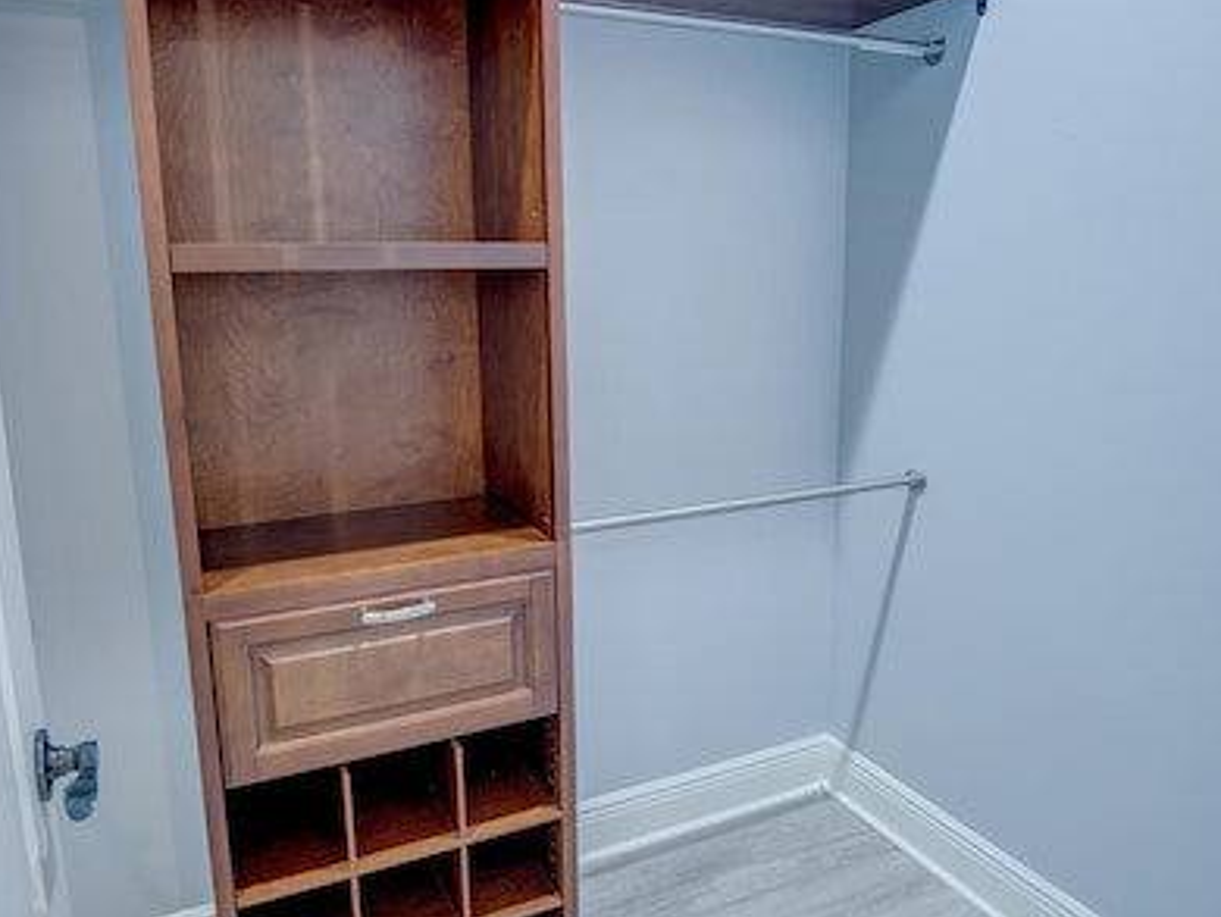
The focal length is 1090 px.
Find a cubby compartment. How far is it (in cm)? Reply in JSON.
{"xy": [342, 86], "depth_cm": 168.0}
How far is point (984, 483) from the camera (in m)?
1.928
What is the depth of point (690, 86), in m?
1.988
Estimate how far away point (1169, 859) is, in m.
1.674
